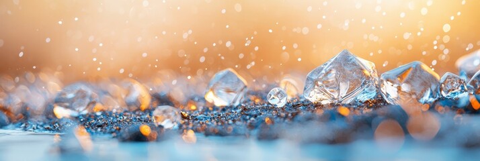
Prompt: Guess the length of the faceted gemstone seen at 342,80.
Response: ~1.9 cm

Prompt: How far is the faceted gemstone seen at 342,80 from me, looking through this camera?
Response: ~19.1 cm

